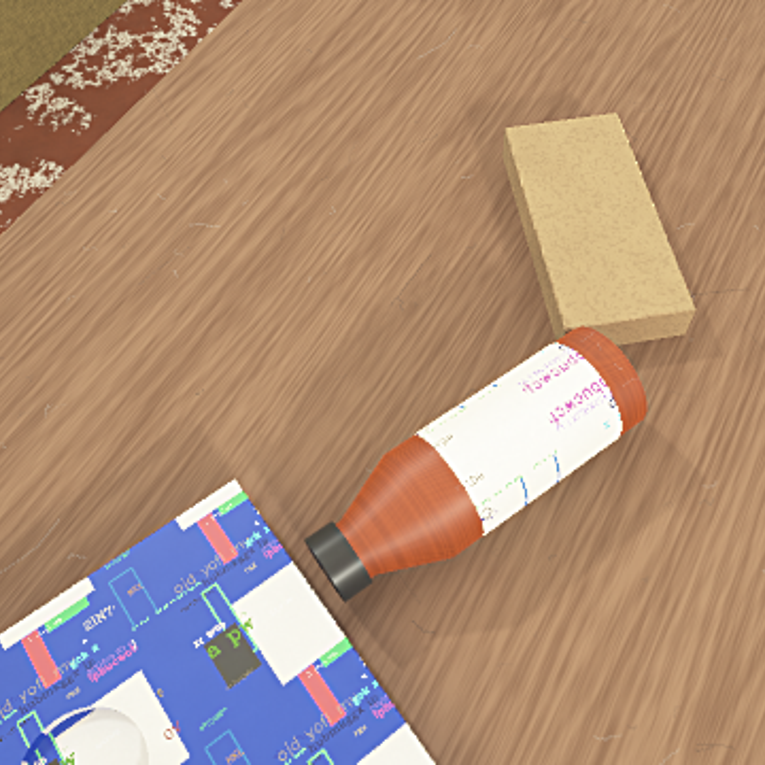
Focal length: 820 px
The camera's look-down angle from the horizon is 60°.
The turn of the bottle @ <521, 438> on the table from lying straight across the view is 34°.
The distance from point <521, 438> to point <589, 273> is 11.3 centimetres.
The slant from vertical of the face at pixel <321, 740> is 90°.
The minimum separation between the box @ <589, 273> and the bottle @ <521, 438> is 0.6 centimetres.
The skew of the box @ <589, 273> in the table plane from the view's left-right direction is 82°.
